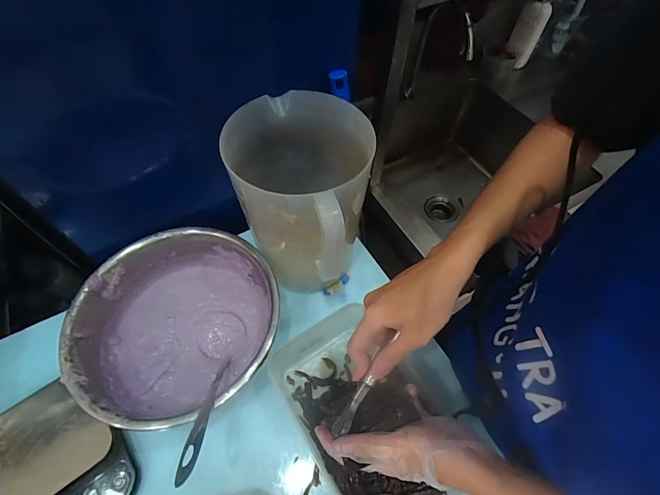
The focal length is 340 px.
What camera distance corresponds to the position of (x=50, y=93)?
2.084 feet

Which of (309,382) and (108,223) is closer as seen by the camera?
(309,382)

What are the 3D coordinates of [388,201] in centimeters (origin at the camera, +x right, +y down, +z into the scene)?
(13.5, -10.5, 78.2)

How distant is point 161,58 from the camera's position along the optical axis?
0.638 meters

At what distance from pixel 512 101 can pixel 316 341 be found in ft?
3.062

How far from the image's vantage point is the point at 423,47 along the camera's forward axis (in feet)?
2.793

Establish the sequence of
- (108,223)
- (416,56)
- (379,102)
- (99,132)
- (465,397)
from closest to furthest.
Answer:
(465,397) → (108,223) → (99,132) → (416,56) → (379,102)

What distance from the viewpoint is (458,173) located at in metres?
1.158

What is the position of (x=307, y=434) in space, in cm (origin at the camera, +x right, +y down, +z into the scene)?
(-2.9, 23.8, 43.3)

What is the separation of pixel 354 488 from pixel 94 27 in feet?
2.599

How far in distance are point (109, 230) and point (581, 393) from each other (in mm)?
671

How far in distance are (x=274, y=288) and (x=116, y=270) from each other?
233 millimetres

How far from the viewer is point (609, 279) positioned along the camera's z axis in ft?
0.809

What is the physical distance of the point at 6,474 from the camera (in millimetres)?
399

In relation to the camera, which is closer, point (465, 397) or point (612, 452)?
point (612, 452)

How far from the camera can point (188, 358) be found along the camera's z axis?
492 mm

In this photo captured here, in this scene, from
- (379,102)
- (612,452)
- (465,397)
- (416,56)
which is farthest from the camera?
(379,102)

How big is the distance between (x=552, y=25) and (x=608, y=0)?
16.8 cm

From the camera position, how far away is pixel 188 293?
0.542 metres

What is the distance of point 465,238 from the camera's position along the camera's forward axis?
337 mm

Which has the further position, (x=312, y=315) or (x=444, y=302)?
(x=312, y=315)

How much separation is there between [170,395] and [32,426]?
0.160 m

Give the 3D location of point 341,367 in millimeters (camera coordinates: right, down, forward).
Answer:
(17, 181, 512)
